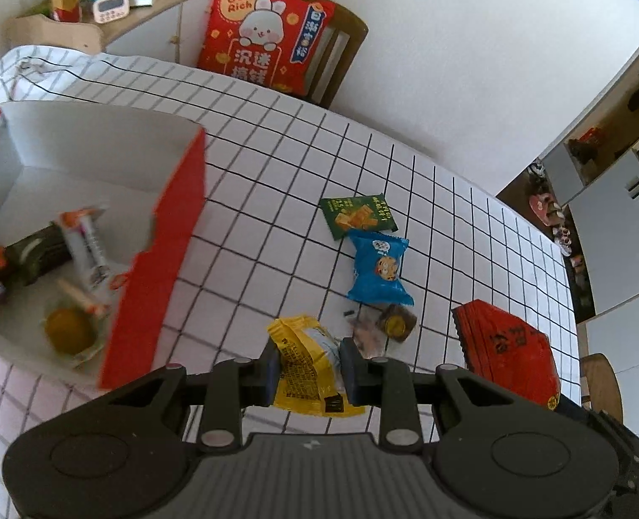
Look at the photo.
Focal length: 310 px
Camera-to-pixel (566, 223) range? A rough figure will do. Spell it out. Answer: one hundred ninety centimetres
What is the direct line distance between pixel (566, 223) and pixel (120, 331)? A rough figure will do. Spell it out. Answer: two hundred seventy-one centimetres
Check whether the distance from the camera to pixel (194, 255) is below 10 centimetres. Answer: nope
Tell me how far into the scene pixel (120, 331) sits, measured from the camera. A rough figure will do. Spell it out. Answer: fifteen centimetres
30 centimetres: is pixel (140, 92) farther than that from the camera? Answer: yep
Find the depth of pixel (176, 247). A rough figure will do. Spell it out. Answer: twenty-five centimetres
